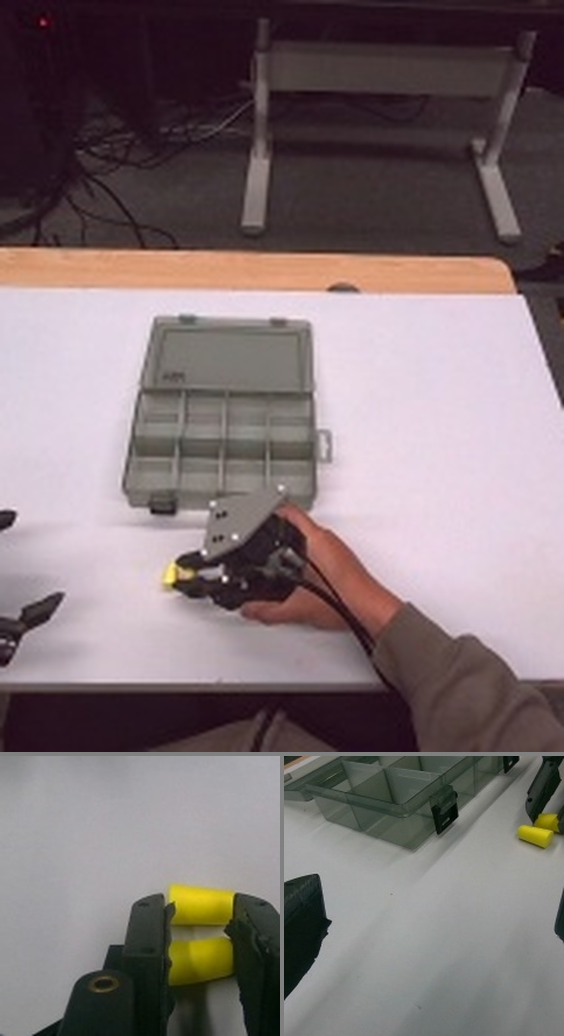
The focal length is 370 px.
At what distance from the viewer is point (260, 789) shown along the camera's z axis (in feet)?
0.499

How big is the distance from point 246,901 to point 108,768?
101 mm

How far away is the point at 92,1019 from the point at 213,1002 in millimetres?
50

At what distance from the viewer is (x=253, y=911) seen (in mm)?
85

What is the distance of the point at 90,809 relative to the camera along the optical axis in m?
0.150

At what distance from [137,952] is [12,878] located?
0.077 metres

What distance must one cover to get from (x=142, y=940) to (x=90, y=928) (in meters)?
0.046

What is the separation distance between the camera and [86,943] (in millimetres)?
117

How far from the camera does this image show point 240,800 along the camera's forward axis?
149 mm

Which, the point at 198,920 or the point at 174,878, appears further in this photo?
the point at 174,878

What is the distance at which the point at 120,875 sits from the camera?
0.431 feet

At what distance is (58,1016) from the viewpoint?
0.105 m

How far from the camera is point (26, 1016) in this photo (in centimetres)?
10.6

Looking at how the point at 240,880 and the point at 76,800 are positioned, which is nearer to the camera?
the point at 240,880

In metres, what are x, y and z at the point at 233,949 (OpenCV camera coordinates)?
(0.024, 0.014, 0.092)

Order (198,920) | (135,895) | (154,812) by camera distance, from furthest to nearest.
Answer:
(154,812)
(135,895)
(198,920)

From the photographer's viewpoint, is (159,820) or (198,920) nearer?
(198,920)

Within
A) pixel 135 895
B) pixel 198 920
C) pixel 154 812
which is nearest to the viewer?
pixel 198 920

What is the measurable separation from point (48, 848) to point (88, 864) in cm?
1.8

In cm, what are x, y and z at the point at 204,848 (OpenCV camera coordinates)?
(2.5, -1.8, 13.6)

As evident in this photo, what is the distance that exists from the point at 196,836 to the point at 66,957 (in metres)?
0.066

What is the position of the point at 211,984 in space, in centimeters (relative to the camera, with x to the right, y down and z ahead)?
(1.9, 2.3, 9.5)

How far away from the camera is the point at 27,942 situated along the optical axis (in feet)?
0.390
